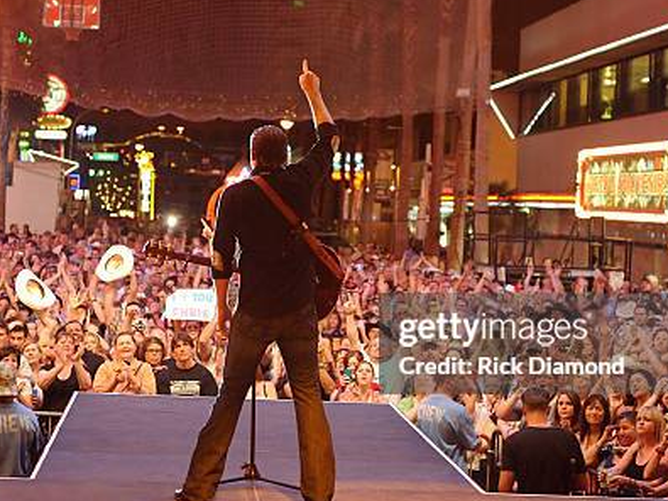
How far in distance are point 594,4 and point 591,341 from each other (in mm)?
24314

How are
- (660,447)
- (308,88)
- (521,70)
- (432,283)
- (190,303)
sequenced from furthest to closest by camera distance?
(521,70) > (432,283) > (190,303) > (660,447) > (308,88)

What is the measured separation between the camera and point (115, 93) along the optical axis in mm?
22370

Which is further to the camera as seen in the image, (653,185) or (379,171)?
(379,171)

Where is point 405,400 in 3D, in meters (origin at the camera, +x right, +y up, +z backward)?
(0.50, -1.05, -10.63)

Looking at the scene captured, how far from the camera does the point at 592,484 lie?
9.31 metres

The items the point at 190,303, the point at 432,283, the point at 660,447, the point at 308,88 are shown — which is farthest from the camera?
the point at 432,283

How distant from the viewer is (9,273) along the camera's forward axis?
1459cm

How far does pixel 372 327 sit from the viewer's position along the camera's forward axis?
44.3 feet

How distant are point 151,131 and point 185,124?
19228 millimetres

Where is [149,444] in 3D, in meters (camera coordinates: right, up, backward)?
(-0.95, -1.00, -7.83)

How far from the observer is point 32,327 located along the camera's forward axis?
11616 millimetres

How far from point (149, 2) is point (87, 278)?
612 cm

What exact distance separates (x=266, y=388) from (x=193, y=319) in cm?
89

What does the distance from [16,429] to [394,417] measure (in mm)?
2302

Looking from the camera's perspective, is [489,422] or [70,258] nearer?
[489,422]

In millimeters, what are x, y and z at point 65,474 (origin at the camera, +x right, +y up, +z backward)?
(-1216, -1014, -6828)

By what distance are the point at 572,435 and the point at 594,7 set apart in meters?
28.4

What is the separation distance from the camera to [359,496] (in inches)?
263

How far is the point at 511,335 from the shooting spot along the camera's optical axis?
12073 mm

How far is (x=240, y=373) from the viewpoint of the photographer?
6.30 meters

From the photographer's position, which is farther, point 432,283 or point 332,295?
point 432,283

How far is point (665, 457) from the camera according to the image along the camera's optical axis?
8.86 m
